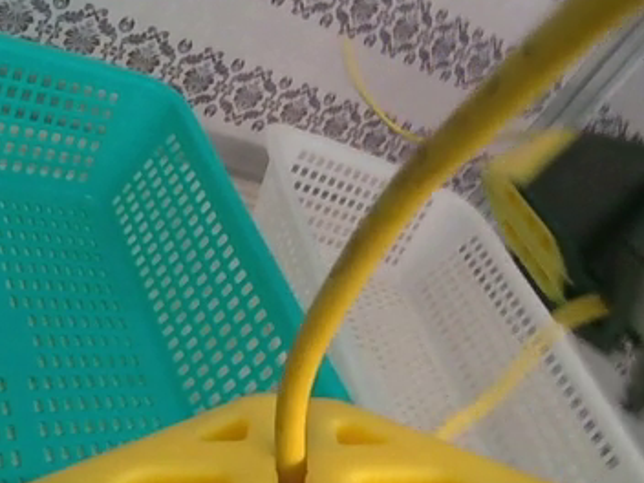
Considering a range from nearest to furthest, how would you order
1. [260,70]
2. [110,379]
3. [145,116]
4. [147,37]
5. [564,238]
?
[564,238], [110,379], [145,116], [147,37], [260,70]

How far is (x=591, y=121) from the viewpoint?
889mm

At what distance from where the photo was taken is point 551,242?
0.258m

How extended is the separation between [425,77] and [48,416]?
0.547 m

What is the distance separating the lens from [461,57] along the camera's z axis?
2.600ft

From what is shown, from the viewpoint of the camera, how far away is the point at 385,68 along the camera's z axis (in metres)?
0.760

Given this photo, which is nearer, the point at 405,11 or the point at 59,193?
the point at 59,193

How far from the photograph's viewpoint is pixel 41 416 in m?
0.404

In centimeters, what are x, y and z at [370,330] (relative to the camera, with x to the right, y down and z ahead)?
(4.3, 7.8, 65.8)

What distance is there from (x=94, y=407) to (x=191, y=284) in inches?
3.89

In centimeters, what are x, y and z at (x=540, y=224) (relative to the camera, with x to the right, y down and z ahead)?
(7.7, -0.7, 25.9)

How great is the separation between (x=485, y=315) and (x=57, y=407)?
0.400 metres

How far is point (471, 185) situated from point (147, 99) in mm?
532

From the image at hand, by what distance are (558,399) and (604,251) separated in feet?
1.254

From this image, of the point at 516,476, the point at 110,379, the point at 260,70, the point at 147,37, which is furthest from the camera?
the point at 260,70

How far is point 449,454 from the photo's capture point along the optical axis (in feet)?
0.254

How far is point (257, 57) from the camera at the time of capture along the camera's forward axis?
0.687 m

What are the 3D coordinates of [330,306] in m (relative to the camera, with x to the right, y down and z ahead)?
(0.001, 0.006, 0.070)

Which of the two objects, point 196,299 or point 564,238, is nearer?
point 564,238

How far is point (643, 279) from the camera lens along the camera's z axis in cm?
22.7

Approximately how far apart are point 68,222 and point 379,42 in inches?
14.69

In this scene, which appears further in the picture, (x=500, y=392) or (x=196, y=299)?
(x=500, y=392)

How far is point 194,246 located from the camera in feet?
1.608
